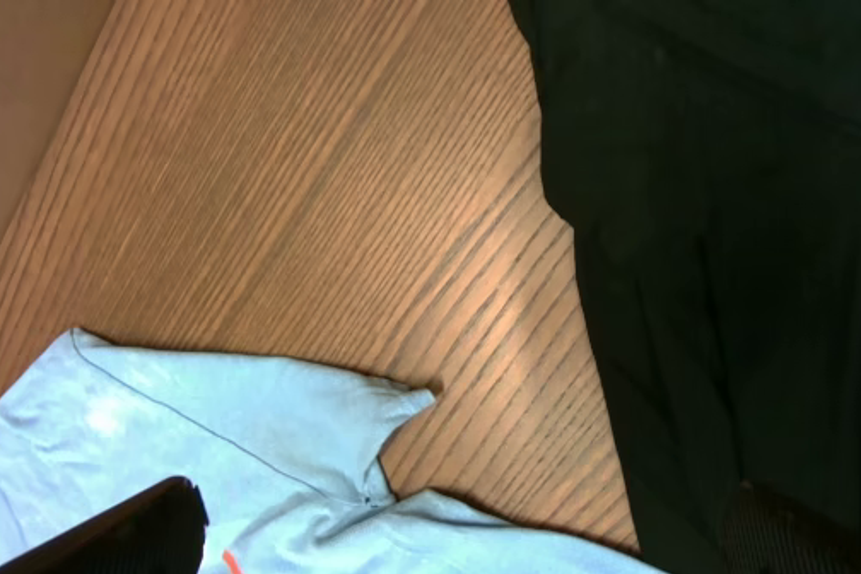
Input: Compute the displacement from the fingertips to the long black garment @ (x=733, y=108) in the end-effector frame. Report lengths in cm. Count right and up and forward as positive.
Output: (12.1, 4.9, 19.0)
